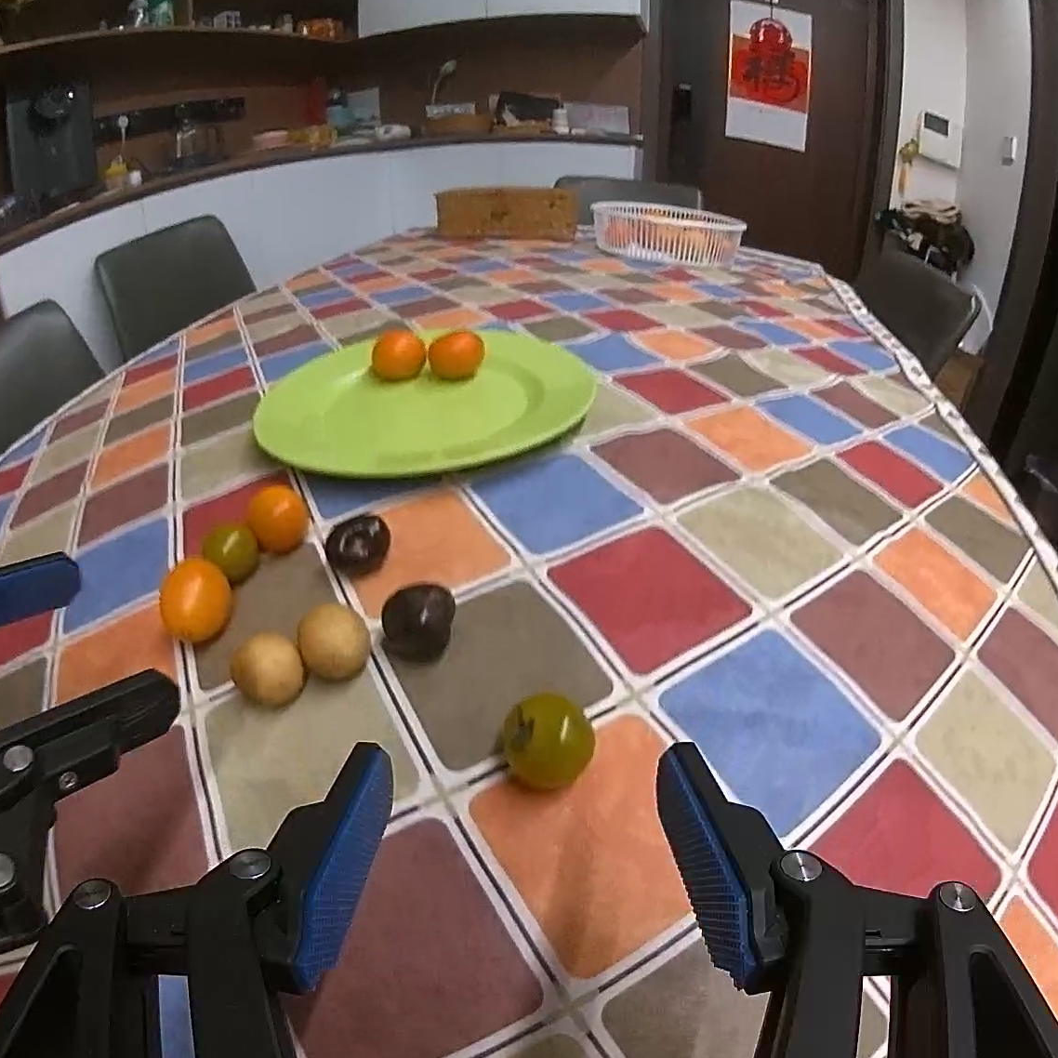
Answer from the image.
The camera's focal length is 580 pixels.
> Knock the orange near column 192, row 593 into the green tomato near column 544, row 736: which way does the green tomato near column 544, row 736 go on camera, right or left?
Right.
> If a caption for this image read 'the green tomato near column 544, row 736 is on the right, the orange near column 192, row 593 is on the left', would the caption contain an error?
No.
